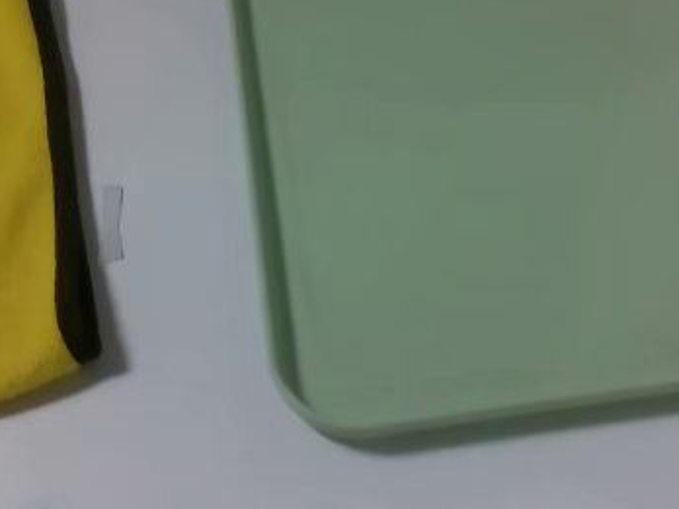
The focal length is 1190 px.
Input: Tell me the distance from the viewpoint to the small white tag near (114, 225).
a) 0.482 m
b) 0.937 m
c) 1.821 m
d) 3.541 m
Output: a)
Input: Is point (192, 22) more in the foreground than point (334, 318)?
a) No
b) Yes
Output: a)
Input: What's the z-distance of point (455, 164) from the camera?
a) 0.716 m
b) 0.338 m
c) 0.492 m
d) 0.232 m
Output: c)
Input: Tell me how far into the scene point (209, 297) sits, measured from the camera.
a) 0.069 m
b) 0.244 m
c) 0.458 m
d) 0.130 m
Output: c)
Input: From the camera, how far is point (18, 174)?
a) 0.487 m
b) 0.897 m
Output: a)
Input: If I'm looking through this camera, how far away is point (330, 30)?
a) 0.169 m
b) 0.249 m
c) 0.368 m
d) 0.544 m
Output: d)
